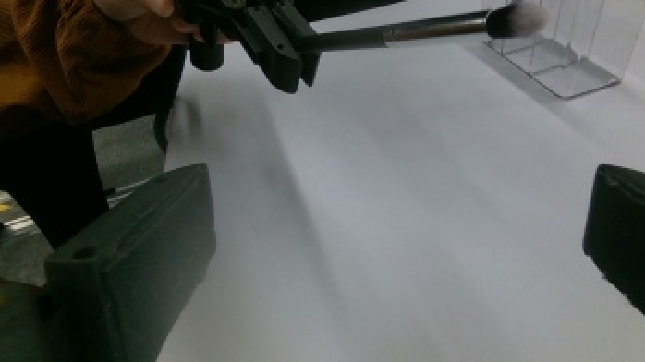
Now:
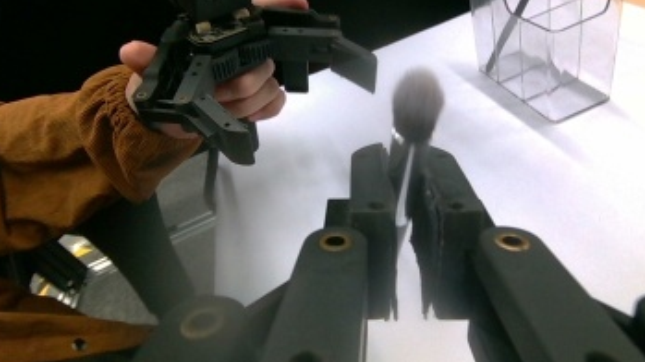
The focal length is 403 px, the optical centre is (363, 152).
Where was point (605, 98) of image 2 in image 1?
[616, 81]
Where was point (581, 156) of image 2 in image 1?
[592, 134]
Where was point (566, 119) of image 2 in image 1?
[576, 96]
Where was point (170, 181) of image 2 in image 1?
[112, 142]
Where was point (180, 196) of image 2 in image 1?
[122, 158]
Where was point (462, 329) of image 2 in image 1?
[463, 309]
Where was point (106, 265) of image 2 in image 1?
[26, 224]
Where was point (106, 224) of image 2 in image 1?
[26, 162]
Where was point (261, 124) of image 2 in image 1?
[230, 71]
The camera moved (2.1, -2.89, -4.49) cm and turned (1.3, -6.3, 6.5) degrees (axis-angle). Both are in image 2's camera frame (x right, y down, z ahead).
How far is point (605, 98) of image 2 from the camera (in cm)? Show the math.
Match in image 1: (616, 81)
Lens distortion: small
Corrected for the turn = (616, 81) rotated by (-1.3, 6.3, -6.5) degrees = (671, 52)
Shift in x = 671 - 605 = 66 px
Pixels from centre = 671 - 363 = 308 px
Depth = (focal length * move right - pixels from centre * move ahead) / shift = (403 * 2.1 - 308 * (-4.49)) / 66 = (846.3 - (-1382.92)) / 66 = 2229.22 / 66 = 33.8 cm
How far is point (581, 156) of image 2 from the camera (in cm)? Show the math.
Match in image 1: (592, 134)
Lens distortion: small
Corrected for the turn = (592, 134) rotated by (-1.3, 6.3, -6.5) degrees = (651, 112)
Shift in x = 651 - 581 = 70 px
Pixels from centre = 651 - 363 = 288 px
Depth = (focal length * move right - pixels from centre * move ahead) / shift = (403 * 2.1 - 288 * (-4.49)) / 70 = (846.3 - (-1293.12)) / 70 = 2139.42 / 70 = 30.6 cm
